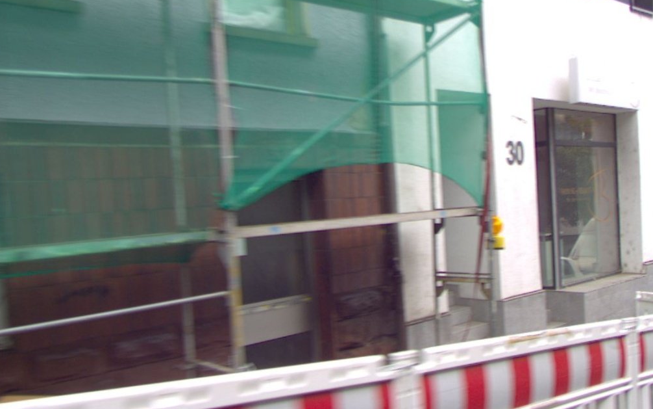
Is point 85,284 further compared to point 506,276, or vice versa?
point 506,276

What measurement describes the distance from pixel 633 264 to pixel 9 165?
1030 centimetres

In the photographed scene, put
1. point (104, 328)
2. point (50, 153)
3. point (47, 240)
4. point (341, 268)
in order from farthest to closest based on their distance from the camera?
point (341, 268), point (104, 328), point (50, 153), point (47, 240)

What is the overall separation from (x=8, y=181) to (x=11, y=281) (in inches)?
26.7

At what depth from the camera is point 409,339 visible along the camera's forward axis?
6952 mm

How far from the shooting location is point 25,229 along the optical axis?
4.31 m

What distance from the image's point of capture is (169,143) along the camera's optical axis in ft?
16.6

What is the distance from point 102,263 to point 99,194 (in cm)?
60

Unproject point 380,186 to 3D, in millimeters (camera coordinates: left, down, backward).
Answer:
(-576, -177, -6895)

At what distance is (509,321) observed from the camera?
8.26 meters

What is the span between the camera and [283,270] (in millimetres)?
7499

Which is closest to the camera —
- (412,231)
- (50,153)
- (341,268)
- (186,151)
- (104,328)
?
(50,153)

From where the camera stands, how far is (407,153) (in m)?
7.11

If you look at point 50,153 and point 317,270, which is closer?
point 50,153

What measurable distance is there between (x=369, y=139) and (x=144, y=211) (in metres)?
1.95

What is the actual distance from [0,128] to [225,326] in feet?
7.63

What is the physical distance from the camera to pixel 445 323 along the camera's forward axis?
740 cm

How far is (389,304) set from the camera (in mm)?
6900

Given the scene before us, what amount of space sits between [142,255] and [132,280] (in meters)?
0.66

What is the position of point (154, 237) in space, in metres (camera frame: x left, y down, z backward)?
(1.16, 0.21, -4.32)

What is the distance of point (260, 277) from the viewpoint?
7.85 m

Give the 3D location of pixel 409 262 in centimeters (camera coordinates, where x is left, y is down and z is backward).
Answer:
(-92, 62, -712)

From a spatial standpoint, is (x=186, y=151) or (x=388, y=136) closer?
(x=186, y=151)
